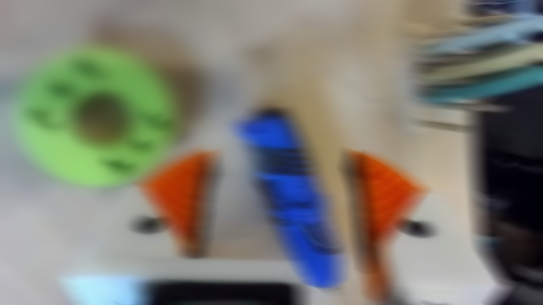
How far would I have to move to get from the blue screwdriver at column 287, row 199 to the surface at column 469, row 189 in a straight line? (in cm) Roughly 39.9 cm.
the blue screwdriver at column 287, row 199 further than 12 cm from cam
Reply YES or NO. YES.
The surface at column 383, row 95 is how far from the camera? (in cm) Roughly 36.4 cm.
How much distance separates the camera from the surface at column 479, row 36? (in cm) Roughly 28.5 cm.
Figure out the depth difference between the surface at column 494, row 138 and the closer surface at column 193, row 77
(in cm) Roughly 228.8 cm.
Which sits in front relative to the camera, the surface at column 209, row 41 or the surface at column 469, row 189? The surface at column 209, row 41.
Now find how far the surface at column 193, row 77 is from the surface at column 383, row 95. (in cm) Roughly 22.4 cm.
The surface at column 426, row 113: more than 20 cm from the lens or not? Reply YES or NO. YES.
